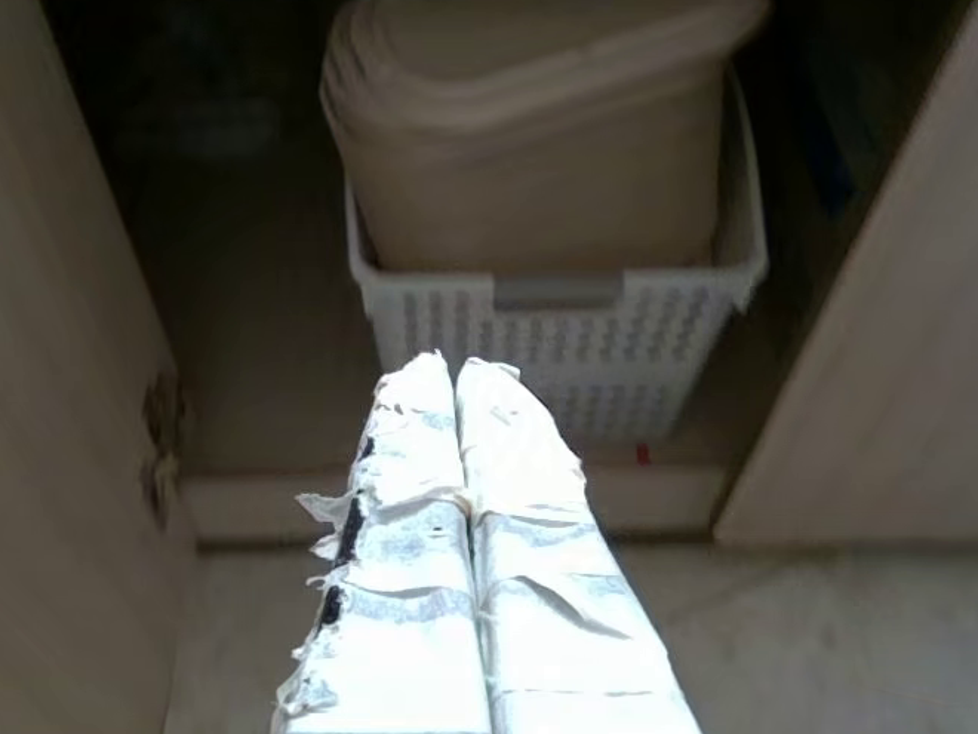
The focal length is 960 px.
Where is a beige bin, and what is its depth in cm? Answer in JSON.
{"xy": [525, 60], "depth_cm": 50.0}
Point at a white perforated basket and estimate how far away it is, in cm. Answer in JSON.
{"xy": [603, 334], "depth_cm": 62.2}
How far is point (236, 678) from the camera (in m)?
0.740
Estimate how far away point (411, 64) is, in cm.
50.9
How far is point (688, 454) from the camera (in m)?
0.744
